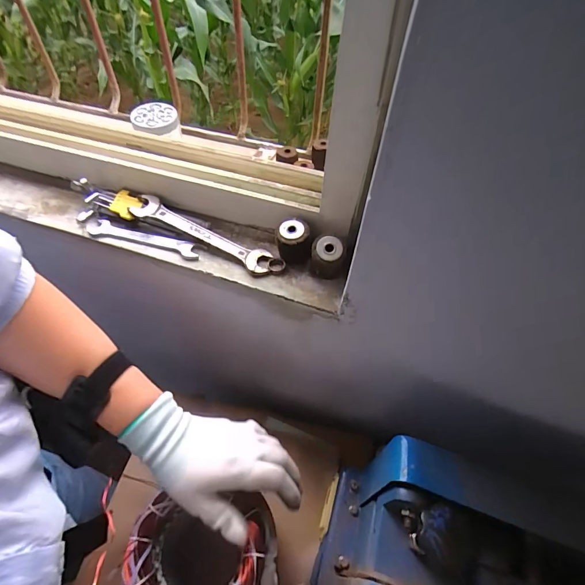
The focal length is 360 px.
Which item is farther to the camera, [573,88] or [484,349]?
[484,349]

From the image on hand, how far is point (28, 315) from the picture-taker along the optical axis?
315 millimetres

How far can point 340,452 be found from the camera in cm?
56.6

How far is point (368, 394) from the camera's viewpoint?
54.6 centimetres

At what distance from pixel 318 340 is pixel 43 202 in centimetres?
42.2

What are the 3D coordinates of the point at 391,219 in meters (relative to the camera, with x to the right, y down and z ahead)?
(0.113, -0.083, 0.410)

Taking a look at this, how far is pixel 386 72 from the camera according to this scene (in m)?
0.266

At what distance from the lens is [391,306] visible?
1.615 feet

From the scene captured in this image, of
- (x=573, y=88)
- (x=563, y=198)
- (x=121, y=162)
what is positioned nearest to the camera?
(x=573, y=88)

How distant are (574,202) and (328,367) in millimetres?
368

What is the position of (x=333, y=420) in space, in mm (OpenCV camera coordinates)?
(64, 203, 574)

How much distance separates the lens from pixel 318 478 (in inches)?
21.88

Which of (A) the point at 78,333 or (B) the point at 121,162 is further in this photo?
(B) the point at 121,162

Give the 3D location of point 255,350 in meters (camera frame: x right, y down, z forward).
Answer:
(-0.055, 0.087, 0.540)

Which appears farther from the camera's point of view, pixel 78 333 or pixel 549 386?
pixel 549 386

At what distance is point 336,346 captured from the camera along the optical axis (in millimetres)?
516

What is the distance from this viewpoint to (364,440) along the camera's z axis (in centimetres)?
56.2

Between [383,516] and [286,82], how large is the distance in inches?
61.52

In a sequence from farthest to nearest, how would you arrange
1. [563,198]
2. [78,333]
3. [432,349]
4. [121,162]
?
[432,349] → [121,162] → [563,198] → [78,333]

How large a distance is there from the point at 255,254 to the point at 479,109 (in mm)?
279

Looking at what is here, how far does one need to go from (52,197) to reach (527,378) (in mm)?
712

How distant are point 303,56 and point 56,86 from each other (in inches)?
36.84

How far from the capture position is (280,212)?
1.416 ft
